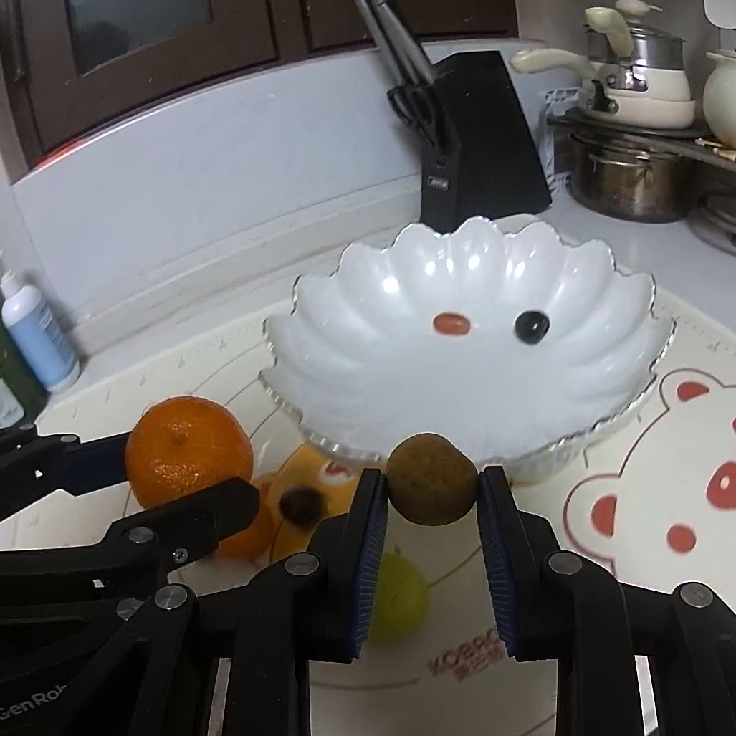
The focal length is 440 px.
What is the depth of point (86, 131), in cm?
37.2
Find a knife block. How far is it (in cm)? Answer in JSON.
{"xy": [489, 173], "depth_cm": 50.2}
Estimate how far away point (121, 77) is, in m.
0.362
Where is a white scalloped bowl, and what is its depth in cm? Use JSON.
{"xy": [366, 373], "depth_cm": 34.6}
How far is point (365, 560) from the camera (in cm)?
8.3
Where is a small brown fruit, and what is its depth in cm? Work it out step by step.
Position in the image: (433, 484)
Edges: (394, 450), (465, 514)
Apparent size = sqrt((465 - 394)**2 + (514 - 450)**2) = 96 px
Physical size ~ 2.6 cm
Depth = focal length * physical size / apparent size = 440 * 2.6 / 96 = 11.9 cm
